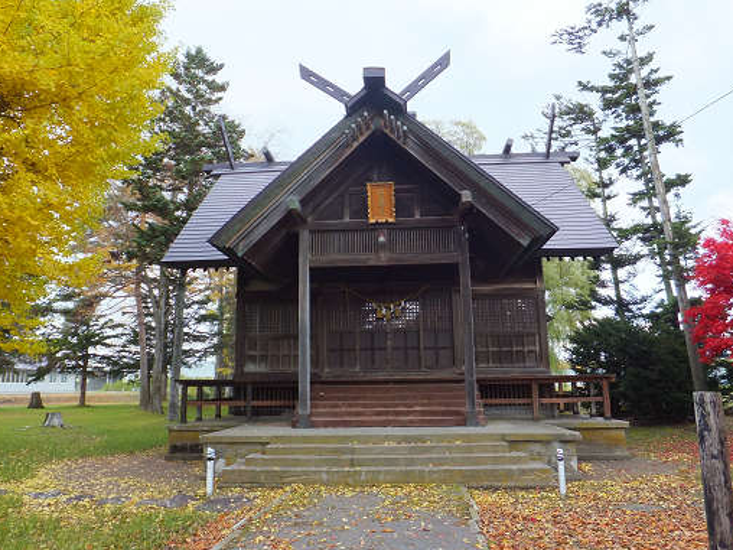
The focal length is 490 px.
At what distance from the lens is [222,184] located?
17017 mm

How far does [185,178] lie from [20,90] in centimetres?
1395

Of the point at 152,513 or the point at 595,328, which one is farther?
the point at 595,328

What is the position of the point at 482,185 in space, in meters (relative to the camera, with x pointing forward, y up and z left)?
(9.90, 1.82, -2.36)

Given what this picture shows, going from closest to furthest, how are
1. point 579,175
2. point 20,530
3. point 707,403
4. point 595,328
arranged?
point 707,403 → point 20,530 → point 595,328 → point 579,175

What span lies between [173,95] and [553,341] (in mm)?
21789

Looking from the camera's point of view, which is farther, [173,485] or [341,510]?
[173,485]

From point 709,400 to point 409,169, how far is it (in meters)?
8.53

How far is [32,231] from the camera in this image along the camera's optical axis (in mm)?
7442

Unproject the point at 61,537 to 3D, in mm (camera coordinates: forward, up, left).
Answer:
(5646, -2923, 3399)

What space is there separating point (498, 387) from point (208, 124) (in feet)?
61.6

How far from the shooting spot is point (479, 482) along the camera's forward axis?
756 centimetres

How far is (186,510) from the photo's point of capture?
6.85 m

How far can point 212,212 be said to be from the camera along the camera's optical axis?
15286mm

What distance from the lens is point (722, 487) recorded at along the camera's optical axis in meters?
3.75

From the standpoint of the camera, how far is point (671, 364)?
47.1 feet

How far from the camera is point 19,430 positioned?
18.1 m

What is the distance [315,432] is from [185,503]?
2.49 m

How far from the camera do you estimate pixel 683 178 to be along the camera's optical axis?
1715 centimetres

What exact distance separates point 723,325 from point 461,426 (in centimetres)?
663

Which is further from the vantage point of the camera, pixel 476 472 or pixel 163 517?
pixel 476 472

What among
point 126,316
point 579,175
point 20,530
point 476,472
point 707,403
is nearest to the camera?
point 707,403

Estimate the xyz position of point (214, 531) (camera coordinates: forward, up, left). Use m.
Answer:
(5.84, -2.98, 1.76)
